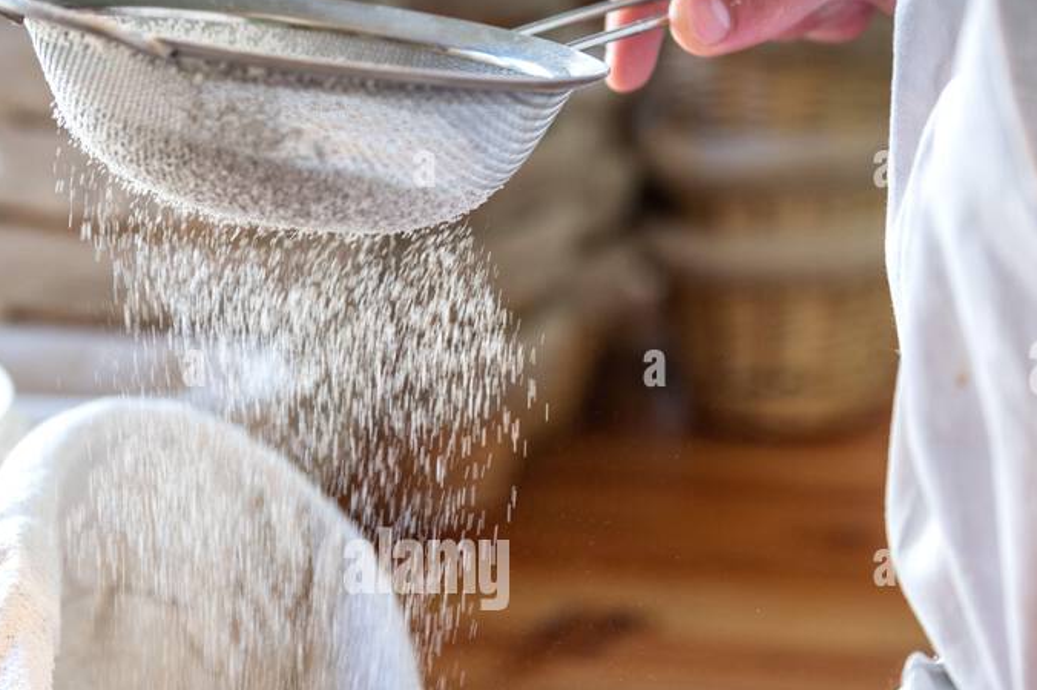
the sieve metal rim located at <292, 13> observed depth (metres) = 0.912
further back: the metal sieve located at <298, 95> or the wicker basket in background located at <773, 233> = wicker basket in background
